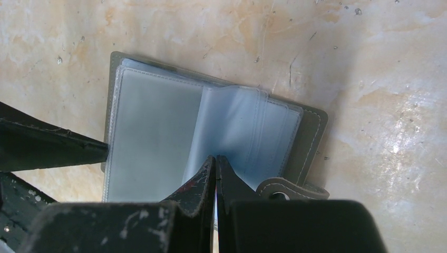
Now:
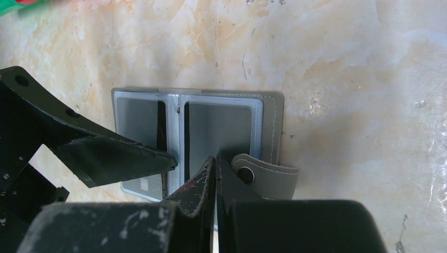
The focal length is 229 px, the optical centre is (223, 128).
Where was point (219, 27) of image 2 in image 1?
[271, 17]
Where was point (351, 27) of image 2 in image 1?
[429, 64]
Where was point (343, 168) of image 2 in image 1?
[372, 201]
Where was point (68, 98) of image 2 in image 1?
[47, 45]
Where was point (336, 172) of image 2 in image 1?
[364, 203]
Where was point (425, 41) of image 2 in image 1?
out of view
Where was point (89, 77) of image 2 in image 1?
[82, 28]
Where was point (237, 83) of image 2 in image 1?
[278, 86]
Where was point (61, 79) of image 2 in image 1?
[40, 18]
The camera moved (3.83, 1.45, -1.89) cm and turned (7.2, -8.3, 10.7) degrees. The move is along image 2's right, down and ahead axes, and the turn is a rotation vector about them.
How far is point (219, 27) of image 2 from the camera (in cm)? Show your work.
Same point in image 1: (271, 17)
Lens distortion: small
Corrected for the turn = (271, 17) rotated by (-7.2, 8.3, -10.7) degrees = (284, 38)
Disparity in x = 284 - 219 = 65 px
Pixels from centre = 284 - 223 = 61 px
Depth = (focal length · move right - pixels from centre · move ahead) / disparity = (229 · 3.83 - 61 · (-1.89)) / 65 = (877.07 - (-115.29)) / 65 = 992.36 / 65 = 15.3 cm
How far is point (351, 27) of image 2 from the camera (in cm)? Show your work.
Same point in image 1: (429, 64)
Lens distortion: small
Corrected for the turn = (429, 64) rotated by (-7.2, 8.3, -10.7) degrees = (472, 43)
Disparity in x = 472 - 351 = 121 px
Pixels from centre = 472 - 223 = 249 px
Depth = (focal length · move right - pixels from centre · move ahead) / disparity = (229 · 3.83 - 249 · (-1.89)) / 121 = (877.07 - (-470.61)) / 121 = 1347.68 / 121 = 11.1 cm
